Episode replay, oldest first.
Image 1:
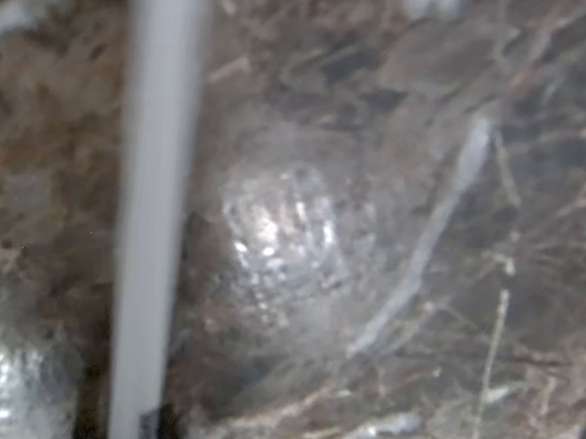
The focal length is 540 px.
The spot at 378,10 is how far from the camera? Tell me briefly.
Roughly 0.076m.
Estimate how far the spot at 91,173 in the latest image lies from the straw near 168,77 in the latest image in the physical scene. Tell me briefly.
My estimate is 0.017m.
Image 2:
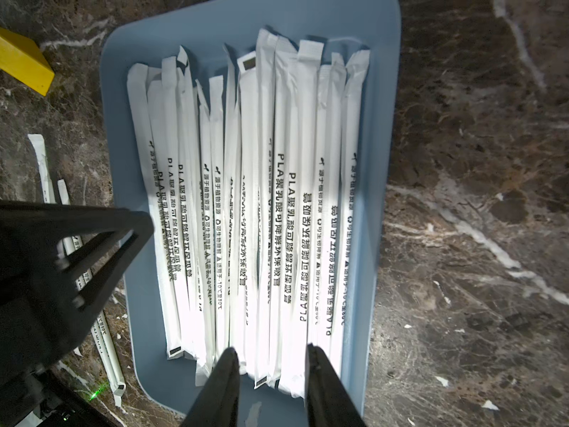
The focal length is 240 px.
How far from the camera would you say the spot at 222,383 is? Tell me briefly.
Around 0.069m.
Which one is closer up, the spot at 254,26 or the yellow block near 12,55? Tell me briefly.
The spot at 254,26 is nearer the lens.
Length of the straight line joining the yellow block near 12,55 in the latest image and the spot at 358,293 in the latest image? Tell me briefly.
About 0.360m, straight-line.
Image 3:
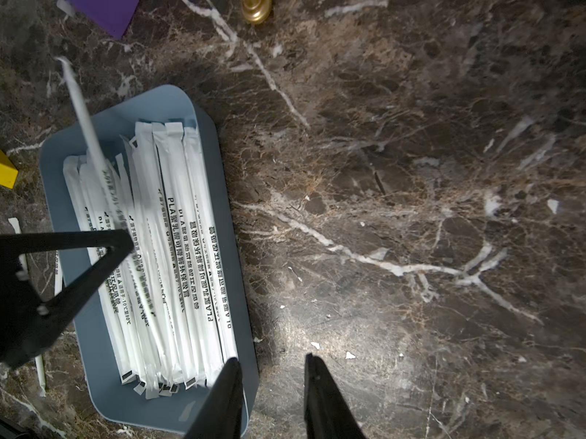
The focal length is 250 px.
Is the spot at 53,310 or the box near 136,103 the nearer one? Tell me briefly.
The spot at 53,310 is the nearer one.
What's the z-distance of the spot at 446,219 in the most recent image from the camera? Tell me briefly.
0.183m from the camera.
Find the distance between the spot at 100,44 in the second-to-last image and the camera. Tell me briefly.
About 0.209m.
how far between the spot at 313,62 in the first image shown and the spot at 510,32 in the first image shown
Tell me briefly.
Somewhere around 0.027m.
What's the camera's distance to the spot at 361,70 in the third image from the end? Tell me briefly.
The camera is 0.078m from the spot at 361,70 in the third image from the end.
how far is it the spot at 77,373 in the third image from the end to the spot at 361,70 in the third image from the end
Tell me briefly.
Looks like 0.062m.
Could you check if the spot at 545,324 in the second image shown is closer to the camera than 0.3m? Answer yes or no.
yes
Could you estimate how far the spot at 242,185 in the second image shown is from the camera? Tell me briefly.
That's 0.180m.
